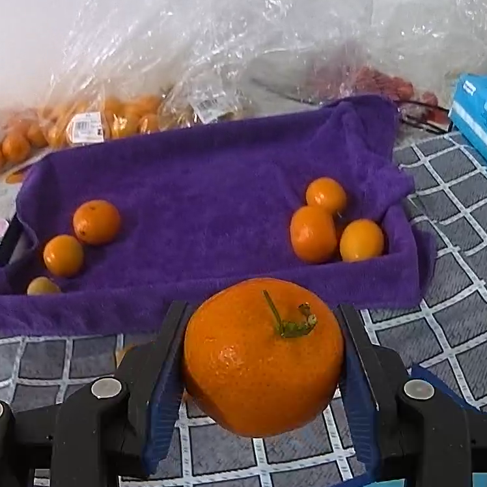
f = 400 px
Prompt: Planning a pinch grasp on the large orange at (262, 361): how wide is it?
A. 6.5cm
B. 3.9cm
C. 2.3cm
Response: B. 3.9cm

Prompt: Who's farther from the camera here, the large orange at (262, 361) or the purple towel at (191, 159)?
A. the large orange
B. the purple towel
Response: B. the purple towel

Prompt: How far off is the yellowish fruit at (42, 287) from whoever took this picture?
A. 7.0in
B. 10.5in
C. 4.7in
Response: B. 10.5in

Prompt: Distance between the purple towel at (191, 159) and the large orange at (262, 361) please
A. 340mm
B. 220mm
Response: A. 340mm

